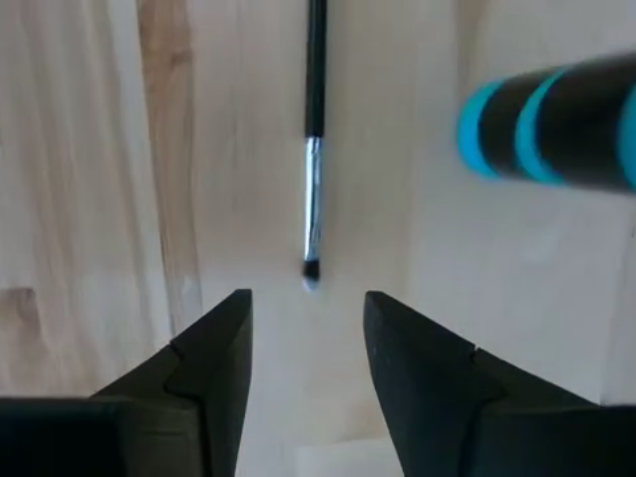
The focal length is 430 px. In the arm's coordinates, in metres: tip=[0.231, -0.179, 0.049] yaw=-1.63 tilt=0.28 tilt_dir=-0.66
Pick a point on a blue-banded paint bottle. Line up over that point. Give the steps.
Blue-banded paint bottle: at (584, 122)
Where the gripper would land: (277, 281)
Offset right in the picture ≈ 0.060 m
Offset up in the picture ≈ 0.048 m
Picture right, in the arm's axes = (cos(yaw), sin(yaw)) = (cos(-1.63), sin(-1.63)) = (-0.059, -0.998)
Picture up, in the arm's axes = (-sin(yaw), cos(yaw)) = (0.998, -0.059)
Move = offset right × picture right + offset up × picture up = 0.060 × (-0.059, -0.998) + 0.048 × (0.998, -0.059) = (0.044, -0.063) m
Goal = tip + move = (0.231, -0.179) + (0.044, -0.063) = (0.275, -0.242) m
Length of the move = √(0.044² + (-0.063)²) = 0.077 m
Lined up before the move (within 0.02 m)? 0.077 ≥ 0.02, so no
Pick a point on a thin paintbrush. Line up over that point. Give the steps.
Thin paintbrush: at (312, 146)
Where the gripper would land: (277, 281)
Offset right in the picture ≈ 0.010 m
Offset up in the picture ≈ 0.047 m
Picture right, in the arm's axes = (cos(yaw), sin(yaw)) = (cos(-1.63), sin(-1.63)) = (-0.059, -0.998)
Picture up, in the arm's axes = (-sin(yaw), cos(yaw)) = (0.998, -0.059)
Move = offset right × picture right + offset up × picture up = 0.010 × (-0.059, -0.998) + 0.047 × (0.998, -0.059) = (0.046, -0.013) m
Goal = tip + move = (0.231, -0.179) + (0.046, -0.013) = (0.277, -0.192) m
Length of the move = √(0.046² + (-0.013)²) = 0.048 m
Lined up before the move (within 0.02 m)? 0.048 ≥ 0.02, so no
